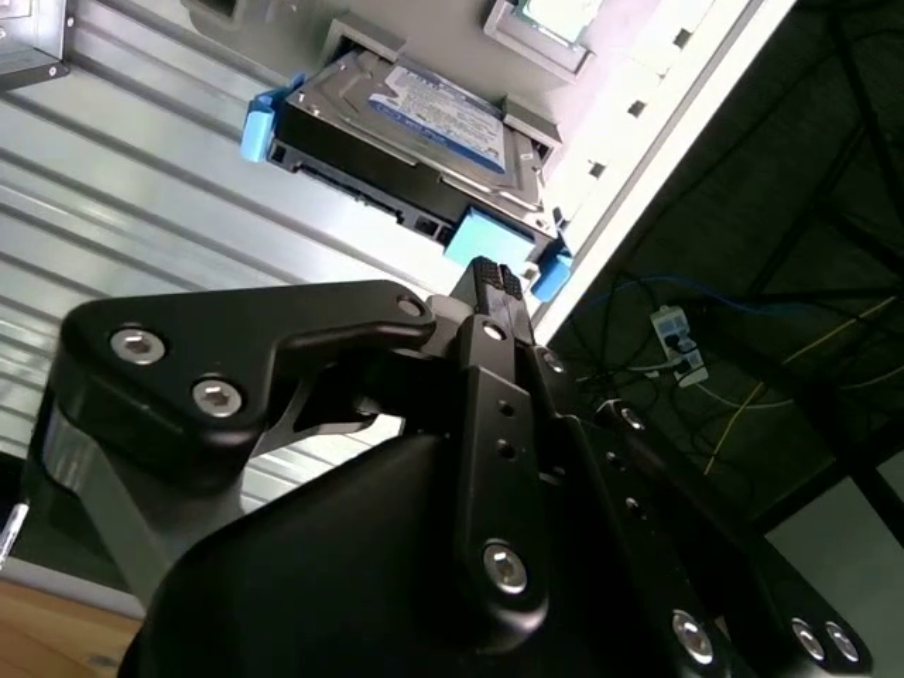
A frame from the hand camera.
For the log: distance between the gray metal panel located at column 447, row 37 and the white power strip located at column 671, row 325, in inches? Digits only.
45.8
